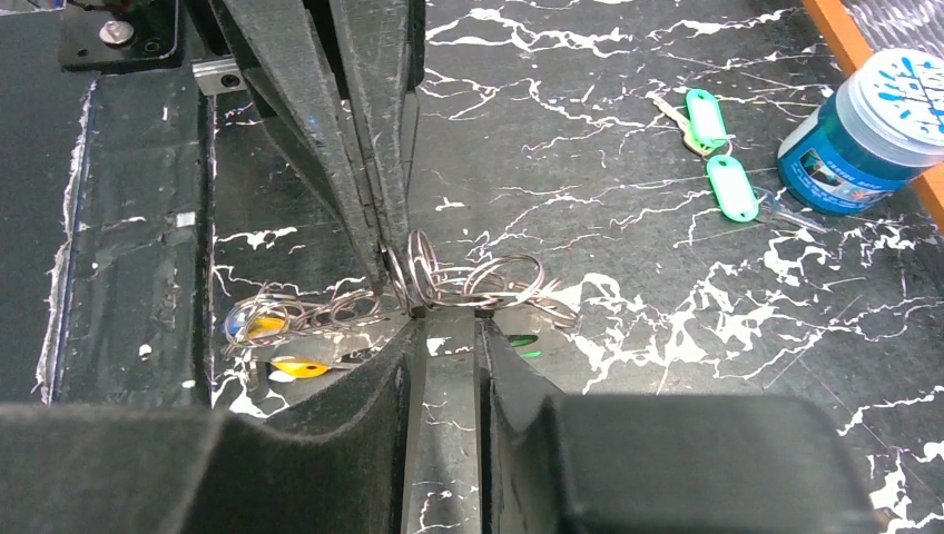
### Find the depth of the can.
The depth is 9.8 inches.

### how far ahead of the gripper tips is the green tag at (736, 197) along its axis
5.4 inches from the fingertips.

### Figure out whether the can lies left or right of the hand.
right

### need to line the fingers up with the green tag at (736, 197), which way, left or right?
Right, as far as I can tell.

